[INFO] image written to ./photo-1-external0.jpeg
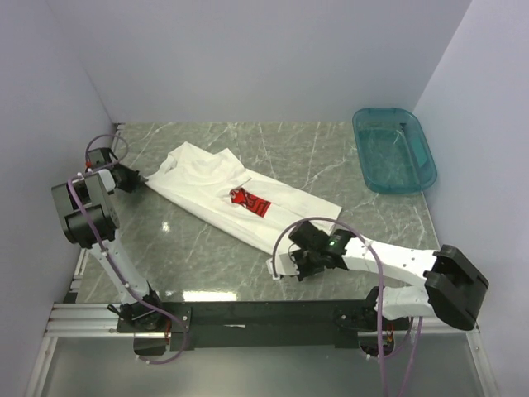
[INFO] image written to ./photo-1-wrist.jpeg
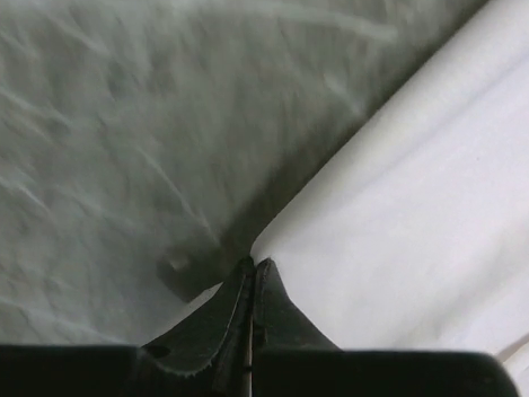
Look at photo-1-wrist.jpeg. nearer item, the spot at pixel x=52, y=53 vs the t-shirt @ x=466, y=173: spot at pixel x=52, y=53
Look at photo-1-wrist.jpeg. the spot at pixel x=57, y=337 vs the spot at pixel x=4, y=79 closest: spot at pixel x=4, y=79
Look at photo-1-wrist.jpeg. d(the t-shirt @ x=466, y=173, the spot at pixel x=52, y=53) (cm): 14
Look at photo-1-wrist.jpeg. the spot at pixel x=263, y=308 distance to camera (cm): 10
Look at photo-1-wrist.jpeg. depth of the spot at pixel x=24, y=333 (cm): 17
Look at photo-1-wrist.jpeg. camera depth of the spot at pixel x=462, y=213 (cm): 17
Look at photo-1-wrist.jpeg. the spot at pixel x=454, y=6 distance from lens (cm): 13
